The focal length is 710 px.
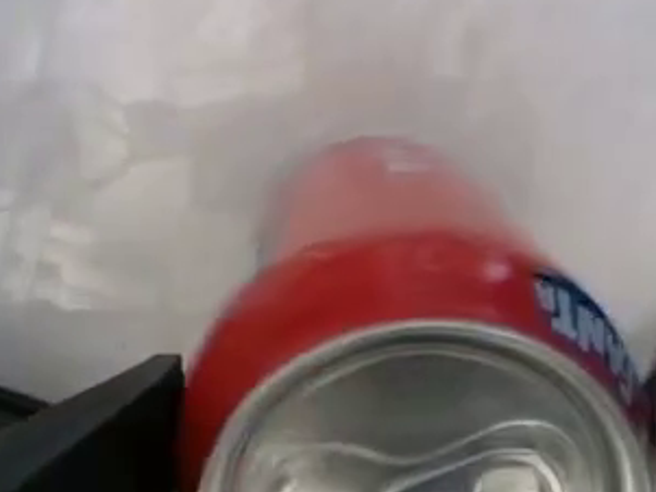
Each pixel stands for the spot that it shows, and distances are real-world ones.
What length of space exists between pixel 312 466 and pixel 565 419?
0.106 ft

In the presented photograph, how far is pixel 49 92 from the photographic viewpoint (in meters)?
0.191

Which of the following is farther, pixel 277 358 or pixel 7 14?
pixel 7 14

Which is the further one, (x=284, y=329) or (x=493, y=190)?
(x=493, y=190)

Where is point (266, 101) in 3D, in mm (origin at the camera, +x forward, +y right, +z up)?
(191, -16, 39)

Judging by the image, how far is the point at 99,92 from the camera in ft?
0.626

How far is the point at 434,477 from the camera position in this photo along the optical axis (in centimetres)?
8.8

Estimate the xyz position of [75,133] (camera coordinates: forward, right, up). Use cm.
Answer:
(19.4, -6.8, 3.0)

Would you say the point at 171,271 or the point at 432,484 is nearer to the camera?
the point at 432,484

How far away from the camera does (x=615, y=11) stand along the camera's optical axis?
183 millimetres

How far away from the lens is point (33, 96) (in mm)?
191

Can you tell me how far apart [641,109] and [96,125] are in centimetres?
14.7

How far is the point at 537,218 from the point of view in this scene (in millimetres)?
198

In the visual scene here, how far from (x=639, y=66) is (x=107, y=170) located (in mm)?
147

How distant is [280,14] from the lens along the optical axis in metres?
0.185

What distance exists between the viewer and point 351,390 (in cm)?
8.6

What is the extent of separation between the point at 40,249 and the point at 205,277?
1.87 inches
